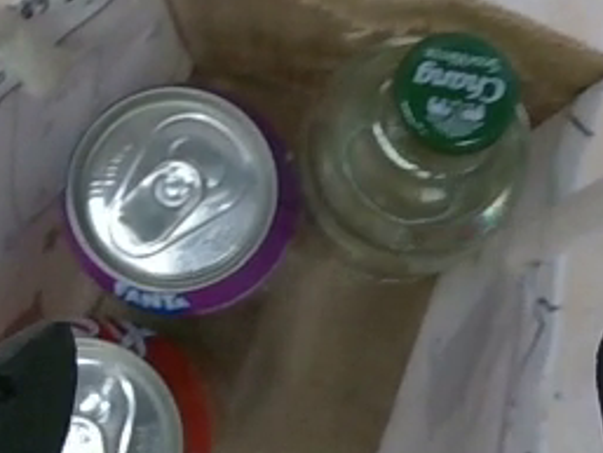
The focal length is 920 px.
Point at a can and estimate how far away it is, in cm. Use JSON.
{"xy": [181, 193], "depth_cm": 23.9}
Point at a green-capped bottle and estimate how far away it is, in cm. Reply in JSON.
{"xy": [416, 142], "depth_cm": 19.3}
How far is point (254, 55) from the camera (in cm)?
30.4
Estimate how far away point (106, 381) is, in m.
0.229
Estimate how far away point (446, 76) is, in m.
0.191
